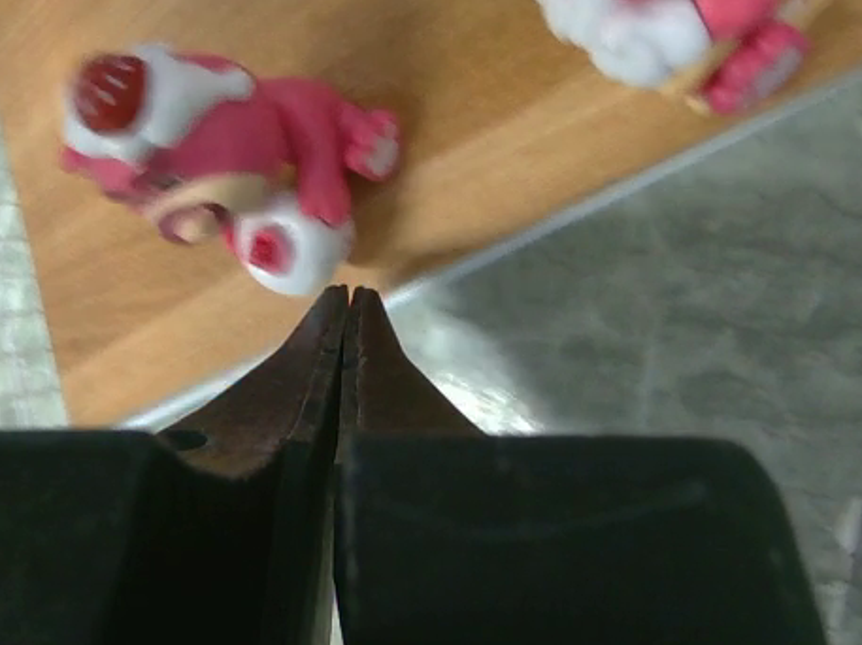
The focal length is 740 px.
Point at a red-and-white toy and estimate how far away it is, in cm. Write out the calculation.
Position in the image: (183, 138)
Edges: (76, 77), (349, 211)
Apparent size = sqrt((349 - 76)^2 + (211 - 77)^2) = 304 px
Actual size ≈ 5.4 cm
Distance = focal length * actual size / apparent size = 740 * 5.4 / 304 = 13.1 cm
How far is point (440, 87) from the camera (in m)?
0.150
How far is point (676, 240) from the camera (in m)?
0.136
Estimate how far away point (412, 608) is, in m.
0.030
